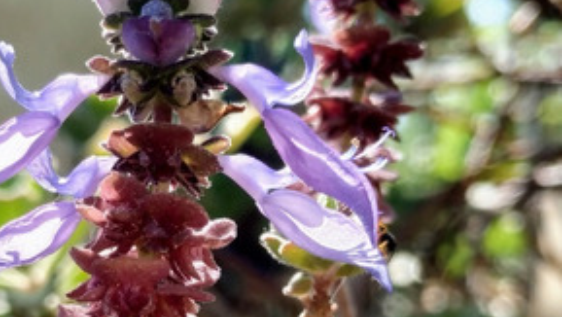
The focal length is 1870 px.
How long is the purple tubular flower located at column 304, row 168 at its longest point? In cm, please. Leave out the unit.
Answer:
4
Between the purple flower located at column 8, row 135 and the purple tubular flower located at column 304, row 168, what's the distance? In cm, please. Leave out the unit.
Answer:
5
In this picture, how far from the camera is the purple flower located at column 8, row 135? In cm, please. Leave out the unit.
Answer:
31
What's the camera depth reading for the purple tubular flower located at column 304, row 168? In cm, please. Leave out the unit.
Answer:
30
